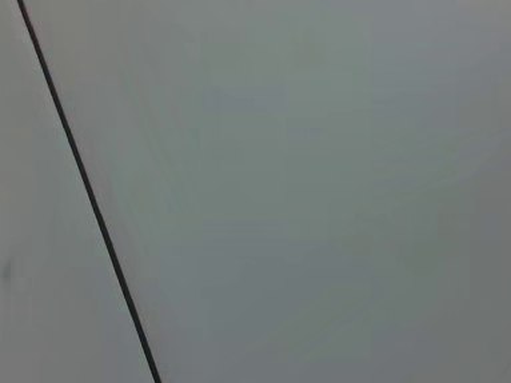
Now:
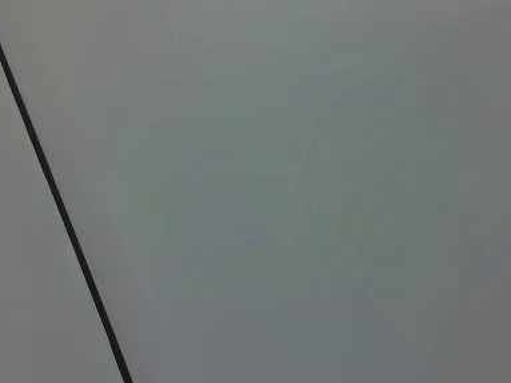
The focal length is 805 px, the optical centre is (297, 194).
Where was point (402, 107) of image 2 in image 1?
[457, 245]
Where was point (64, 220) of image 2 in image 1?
[147, 357]
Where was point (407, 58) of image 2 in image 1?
[461, 198]
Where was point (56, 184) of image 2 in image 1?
[140, 322]
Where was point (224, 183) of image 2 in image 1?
[293, 320]
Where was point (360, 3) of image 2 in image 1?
[416, 147]
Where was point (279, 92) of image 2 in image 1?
[342, 232]
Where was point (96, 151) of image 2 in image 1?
[176, 290]
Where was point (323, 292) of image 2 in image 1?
out of view
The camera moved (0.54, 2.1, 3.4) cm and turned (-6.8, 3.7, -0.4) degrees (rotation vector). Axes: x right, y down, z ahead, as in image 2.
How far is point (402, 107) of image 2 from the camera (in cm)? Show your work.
In image 1: (457, 245)
Lens distortion: small
With the camera's turn undone = (457, 245) rotated by (6.8, -3.7, 0.4) degrees = (403, 150)
Shift in y = 150 − 107 = 43 px
Pixels from centre = 150 − 194 = -44 px
Depth = (focal length × move down − pixels from centre × move ahead) / shift = (805 × 2.1 − (-44) × 3.4) / 43 = (1690.5 − (-149.6)) / 43 = 1840.1 / 43 = 42.8 cm
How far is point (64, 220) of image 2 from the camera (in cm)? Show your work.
In image 1: (147, 357)
Lens distortion: small
With the camera's turn undone = (147, 357) rotated by (6.8, -3.7, 0.4) degrees = (95, 260)
Shift in y = 260 − 220 = 40 px
Pixels from centre = 260 − 194 = 66 px
Depth = (focal length × move down − pixels from centre × move ahead) / shift = (805 × 2.1 − 66 × 3.4) / 40 = (1690.5 − 224.4) / 40 = 1466.1 / 40 = 36.7 cm
